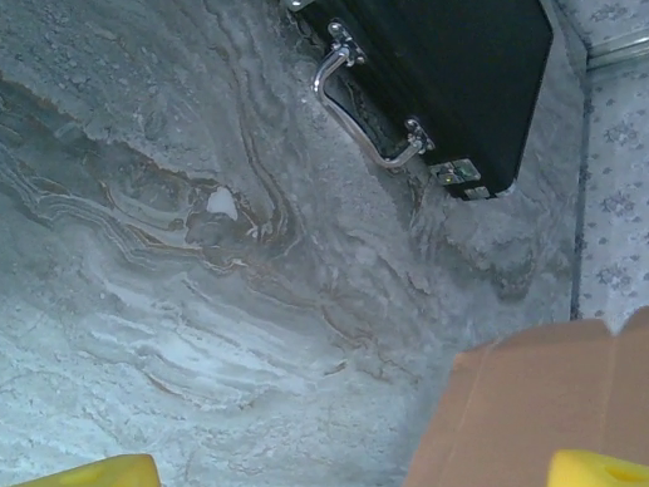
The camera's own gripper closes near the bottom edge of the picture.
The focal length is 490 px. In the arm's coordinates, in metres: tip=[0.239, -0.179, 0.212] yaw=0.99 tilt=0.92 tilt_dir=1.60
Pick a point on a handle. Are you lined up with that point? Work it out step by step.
Handle: pixel (344, 54)
Going straight down, the gripper lands at: (41, 376)
Offset right in the image ≈ 0.168 m
Offset up in the image ≈ 0.203 m
Image right, in the arm's axes = (cos(yaw), sin(yaw)) = (cos(0.99), sin(0.99)) = (0.549, 0.836)
Image up, in the arm's axes = (-sin(yaw), cos(yaw)) = (-0.836, 0.549)
Move = offset right * image right + offset up * image up = 0.168 * (0.549, 0.836) + 0.203 * (-0.836, 0.549) = (-0.077, 0.252) m
Target = tip + move = (0.239, -0.179) + (-0.077, 0.252) = (0.162, 0.073) m
Length of the move = sqrt((-0.077)^2 + 0.252^2) = 0.264 m
Lined up (within 0.02 m)? 0.264 >= 0.02, so no
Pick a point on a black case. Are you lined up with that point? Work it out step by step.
Black case: pixel (456, 60)
Going straight down, the gripper lands at: (41, 376)
Offset right in the image ≈ 0.251 m
Offset up in the image ≈ 0.216 m
Image right, in the arm's axes = (cos(yaw), sin(yaw)) = (cos(0.99), sin(0.99)) = (0.549, 0.836)
Image up, in the arm's axes = (-sin(yaw), cos(yaw)) = (-0.836, 0.549)
Move = offset right * image right + offset up * image up = 0.251 * (0.549, 0.836) + 0.216 * (-0.836, 0.549) = (-0.043, 0.328) m
Target = tip + move = (0.239, -0.179) + (-0.043, 0.328) = (0.196, 0.149) m
Length of the move = sqrt((-0.043)^2 + 0.328^2) = 0.331 m
Lined up (within 0.02 m)? 0.331 >= 0.02, so no
